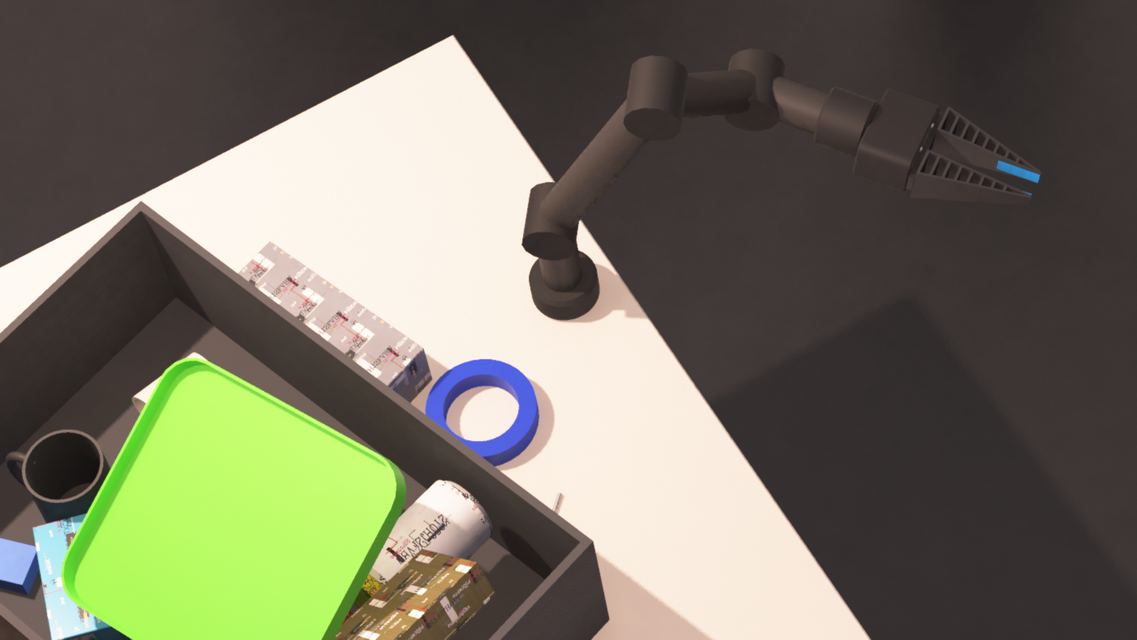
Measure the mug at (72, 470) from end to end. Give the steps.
Real span ≈ 8.0 cm
Edges: (29, 492), (103, 455)
Span in the image = sqrt((103 - 29)^2 + (492 - 455)^2) = 83 px
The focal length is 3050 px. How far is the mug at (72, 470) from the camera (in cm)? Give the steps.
Depth = focal length * real span / span in the image = 3050 * 8.0 / 83 = 294.0 cm
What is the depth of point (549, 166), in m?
4.263
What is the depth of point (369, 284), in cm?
315.0
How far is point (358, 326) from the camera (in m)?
3.050
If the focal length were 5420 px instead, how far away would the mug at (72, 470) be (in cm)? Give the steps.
Depth = focal length * real span / span in the image = 5420 * 8.0 / 83 = 522.4 cm
